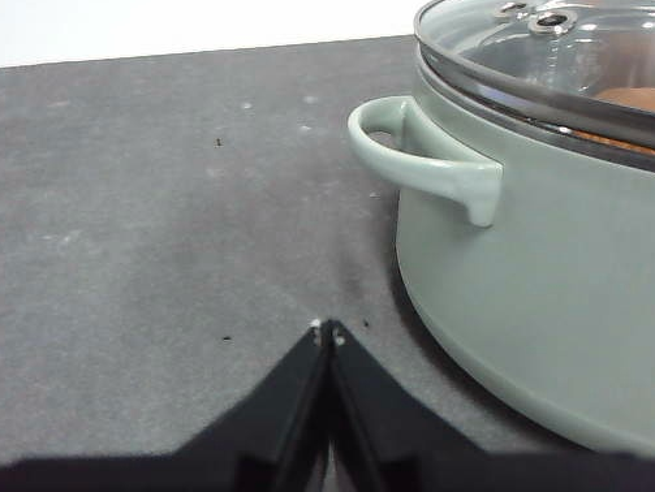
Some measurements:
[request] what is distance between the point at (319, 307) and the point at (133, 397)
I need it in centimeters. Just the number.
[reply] 10.5
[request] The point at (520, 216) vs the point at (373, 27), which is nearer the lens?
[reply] point at (520, 216)
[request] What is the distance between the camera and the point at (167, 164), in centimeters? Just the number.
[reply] 47.5
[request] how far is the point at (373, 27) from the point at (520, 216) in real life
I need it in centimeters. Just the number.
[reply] 61.9
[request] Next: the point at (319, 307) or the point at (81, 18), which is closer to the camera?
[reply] point at (319, 307)
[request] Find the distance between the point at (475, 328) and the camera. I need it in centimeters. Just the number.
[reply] 23.9
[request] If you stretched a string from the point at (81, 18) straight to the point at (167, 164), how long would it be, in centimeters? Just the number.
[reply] 32.7
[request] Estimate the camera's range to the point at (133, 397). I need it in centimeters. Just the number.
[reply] 28.0
